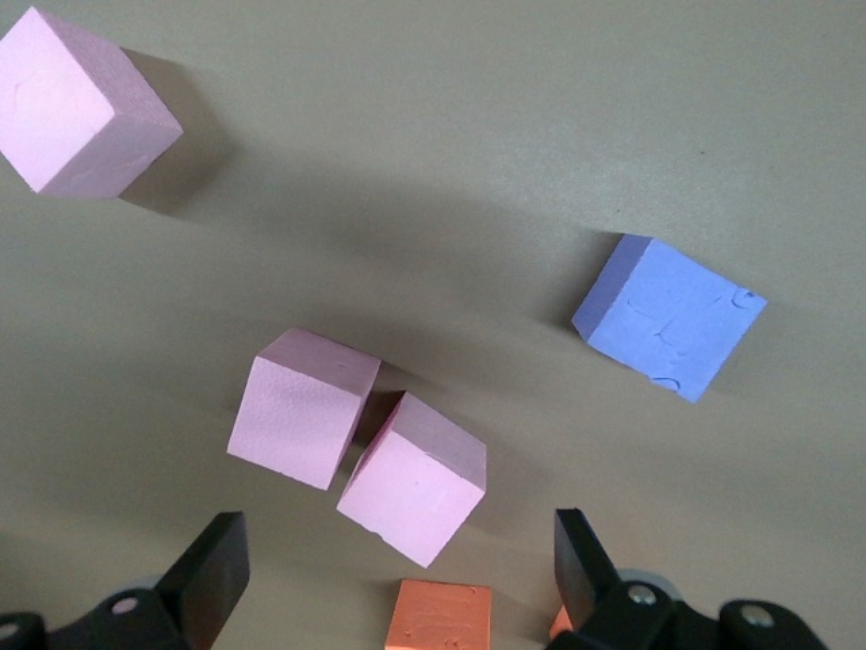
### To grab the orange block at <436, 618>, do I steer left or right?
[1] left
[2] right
2

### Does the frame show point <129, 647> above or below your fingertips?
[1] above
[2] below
2

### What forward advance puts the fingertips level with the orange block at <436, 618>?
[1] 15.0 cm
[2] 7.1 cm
1

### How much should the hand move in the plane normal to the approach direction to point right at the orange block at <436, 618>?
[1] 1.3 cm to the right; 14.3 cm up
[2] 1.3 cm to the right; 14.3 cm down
2

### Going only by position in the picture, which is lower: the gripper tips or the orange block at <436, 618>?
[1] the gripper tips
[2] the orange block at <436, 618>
2

